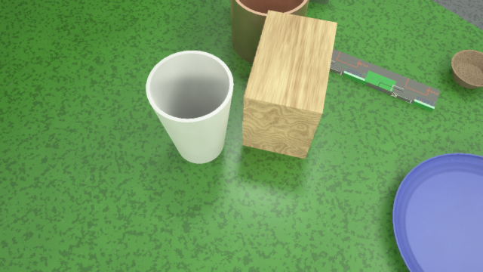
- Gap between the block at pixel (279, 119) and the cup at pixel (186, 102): 1.0 cm
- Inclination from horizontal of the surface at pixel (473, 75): 0 degrees
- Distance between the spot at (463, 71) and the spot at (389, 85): 9.5 cm
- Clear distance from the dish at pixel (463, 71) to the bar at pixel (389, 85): 2.4 cm
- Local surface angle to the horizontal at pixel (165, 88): 84 degrees
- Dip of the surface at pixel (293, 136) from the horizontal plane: 90 degrees
